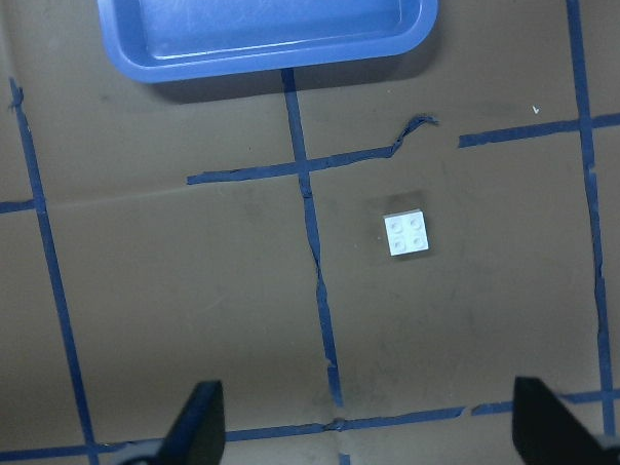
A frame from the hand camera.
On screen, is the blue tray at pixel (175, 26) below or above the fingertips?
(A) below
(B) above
(B)
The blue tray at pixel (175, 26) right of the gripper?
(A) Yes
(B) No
(B)
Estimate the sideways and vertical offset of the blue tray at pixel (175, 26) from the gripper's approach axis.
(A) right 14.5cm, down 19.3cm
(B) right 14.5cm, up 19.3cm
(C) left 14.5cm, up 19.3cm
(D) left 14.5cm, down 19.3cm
(C)
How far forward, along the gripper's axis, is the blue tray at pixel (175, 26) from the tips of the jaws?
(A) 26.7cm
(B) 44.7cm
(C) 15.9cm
(A)
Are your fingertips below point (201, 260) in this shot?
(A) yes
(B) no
(A)
